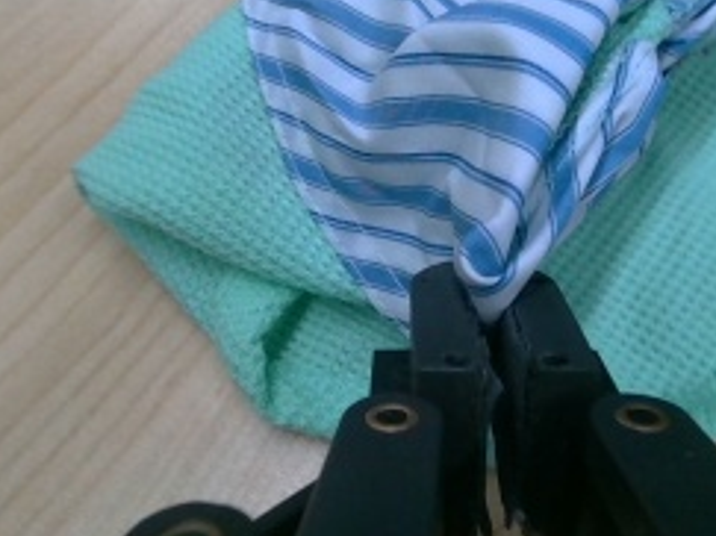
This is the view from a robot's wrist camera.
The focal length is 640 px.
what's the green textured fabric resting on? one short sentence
The green fabric is resting on a light wood-look surface.
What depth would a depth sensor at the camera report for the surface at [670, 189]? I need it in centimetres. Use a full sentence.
In this image, the depth of the surface at [670, 189] is roughly 13.4 centimeters.
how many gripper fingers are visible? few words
Two fingers
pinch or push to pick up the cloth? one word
Pinch
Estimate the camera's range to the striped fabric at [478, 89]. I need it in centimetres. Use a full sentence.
From where the picture was taken, the striped fabric at [478, 89] is about 9.3 centimeters away.
